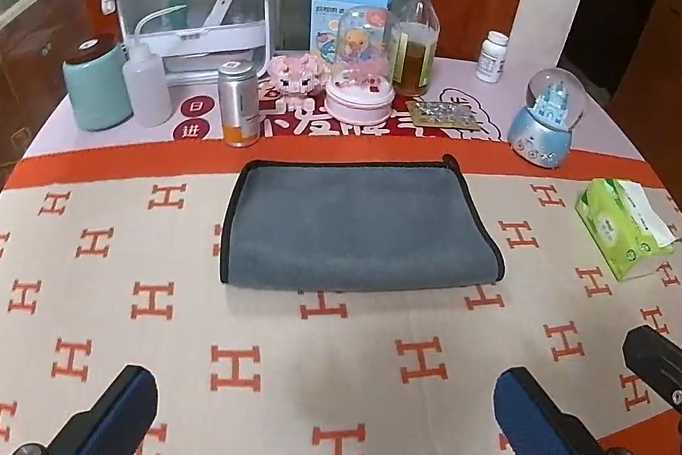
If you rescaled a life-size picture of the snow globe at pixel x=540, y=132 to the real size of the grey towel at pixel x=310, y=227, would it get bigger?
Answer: yes
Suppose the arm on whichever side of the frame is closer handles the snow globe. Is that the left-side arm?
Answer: no
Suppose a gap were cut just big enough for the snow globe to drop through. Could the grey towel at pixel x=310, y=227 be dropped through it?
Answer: no
